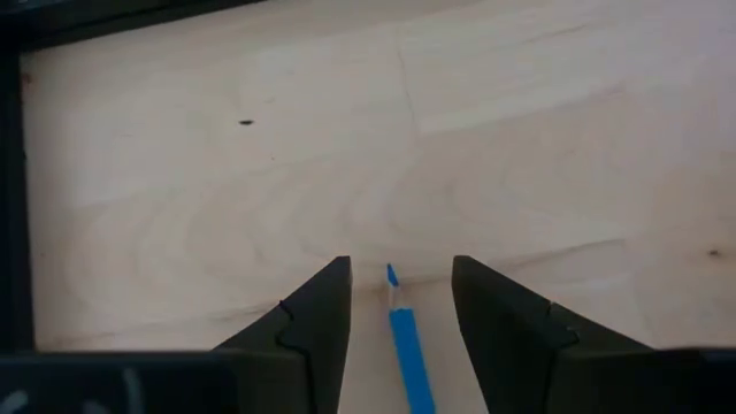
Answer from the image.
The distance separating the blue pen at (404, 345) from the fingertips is 1 inch.
